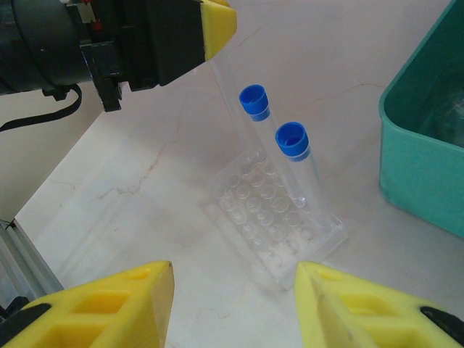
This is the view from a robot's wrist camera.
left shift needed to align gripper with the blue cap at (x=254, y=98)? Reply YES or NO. NO.
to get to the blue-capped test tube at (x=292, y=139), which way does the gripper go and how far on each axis Right by 1.2 inches, then up by 0.9 inches, then forward by 2.8 inches.
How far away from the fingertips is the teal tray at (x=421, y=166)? ~6.0 inches.
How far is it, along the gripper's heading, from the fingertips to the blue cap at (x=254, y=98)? ~4.2 inches.
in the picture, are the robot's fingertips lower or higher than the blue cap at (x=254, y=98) Lower.
